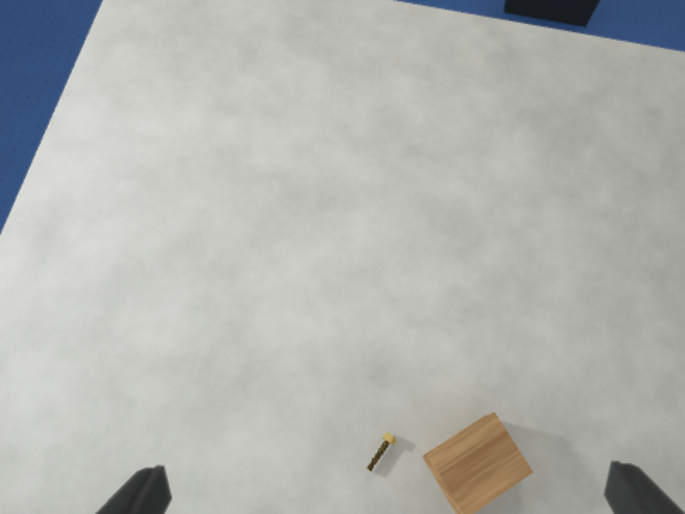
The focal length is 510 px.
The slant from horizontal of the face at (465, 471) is 0 deg.
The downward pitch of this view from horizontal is 67 deg.
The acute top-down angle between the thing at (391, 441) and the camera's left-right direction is 53 deg.
